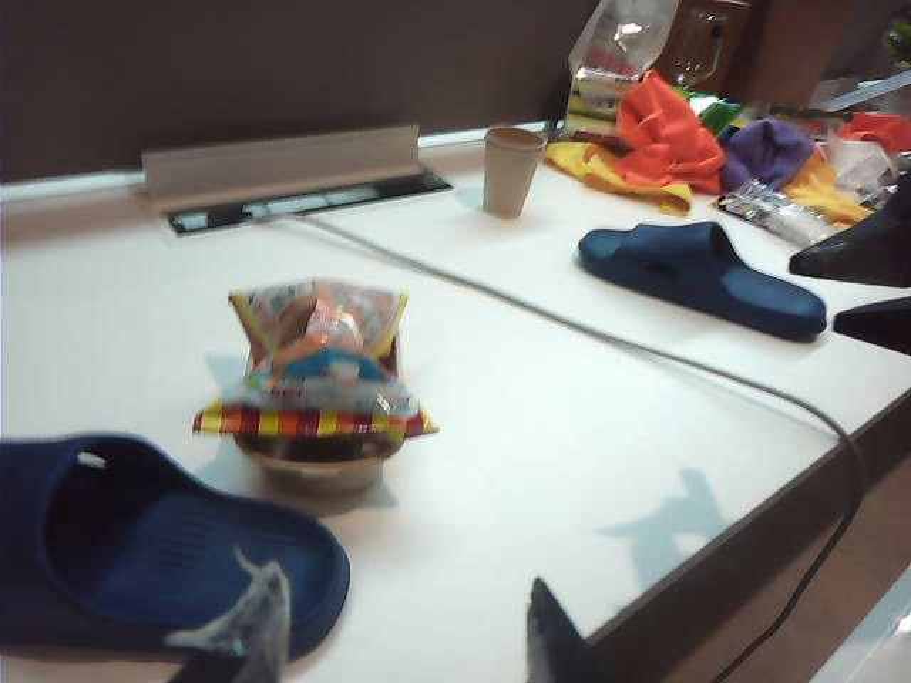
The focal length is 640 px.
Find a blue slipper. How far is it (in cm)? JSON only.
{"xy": [681, 263], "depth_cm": 70.9}
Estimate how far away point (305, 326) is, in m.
0.419
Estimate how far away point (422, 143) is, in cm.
101.3
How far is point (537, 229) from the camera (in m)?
0.836
